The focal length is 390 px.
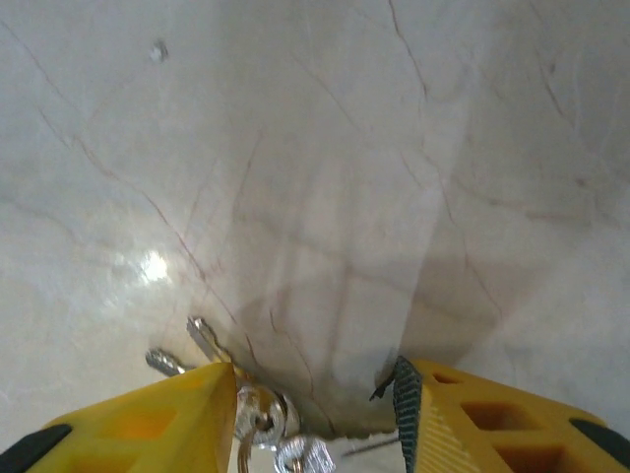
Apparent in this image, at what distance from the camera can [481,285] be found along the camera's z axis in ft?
0.29

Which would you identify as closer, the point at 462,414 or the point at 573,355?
the point at 462,414

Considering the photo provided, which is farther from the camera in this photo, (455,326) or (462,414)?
(455,326)

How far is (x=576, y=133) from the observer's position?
3.20 inches

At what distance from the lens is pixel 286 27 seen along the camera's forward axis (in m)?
0.09

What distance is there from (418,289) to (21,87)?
10.9cm

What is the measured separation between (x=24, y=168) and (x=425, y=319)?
0.351 feet

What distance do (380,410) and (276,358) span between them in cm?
2.9

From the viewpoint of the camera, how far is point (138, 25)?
0.09m

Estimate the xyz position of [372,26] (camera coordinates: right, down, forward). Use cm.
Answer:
(1.3, -4.6, 8.3)

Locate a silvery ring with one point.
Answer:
(262, 419)

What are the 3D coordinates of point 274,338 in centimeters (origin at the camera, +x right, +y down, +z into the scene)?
(-0.9, 2.5, 9.6)

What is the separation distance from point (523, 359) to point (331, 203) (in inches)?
2.26

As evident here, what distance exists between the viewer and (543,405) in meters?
0.07

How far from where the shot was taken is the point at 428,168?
3.39 inches

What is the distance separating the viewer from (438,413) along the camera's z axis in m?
0.07

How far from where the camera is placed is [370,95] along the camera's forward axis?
85 millimetres
